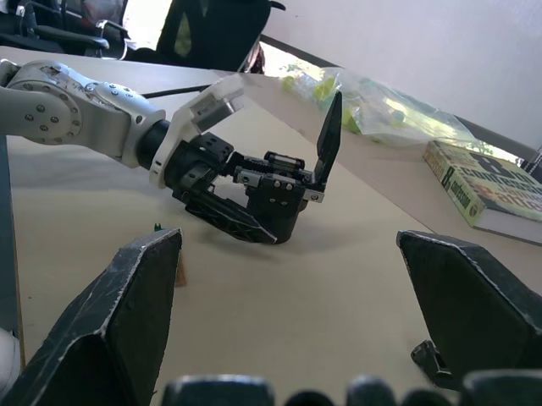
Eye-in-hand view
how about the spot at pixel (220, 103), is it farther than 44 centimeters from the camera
No.
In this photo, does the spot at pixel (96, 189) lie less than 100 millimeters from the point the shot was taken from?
No.
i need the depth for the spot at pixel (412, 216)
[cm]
40.9 centimeters.
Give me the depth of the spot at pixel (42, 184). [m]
0.280 meters.
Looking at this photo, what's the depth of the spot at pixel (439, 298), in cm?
8.2 centimeters.
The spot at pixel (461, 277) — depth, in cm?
7.3 centimeters.
